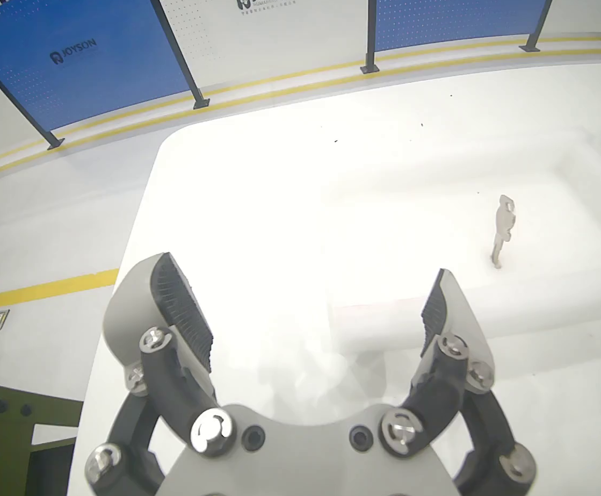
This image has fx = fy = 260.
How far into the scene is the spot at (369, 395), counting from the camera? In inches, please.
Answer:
Close to 6.1 inches.
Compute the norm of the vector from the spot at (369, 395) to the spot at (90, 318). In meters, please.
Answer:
Straight line: 1.394 meters.
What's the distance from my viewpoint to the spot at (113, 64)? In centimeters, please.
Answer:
182.3 centimeters, roughly.
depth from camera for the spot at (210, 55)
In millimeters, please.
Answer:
I'd say 1867 millimeters.
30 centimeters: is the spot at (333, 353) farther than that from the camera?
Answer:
no
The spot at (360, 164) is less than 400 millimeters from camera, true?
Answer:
yes
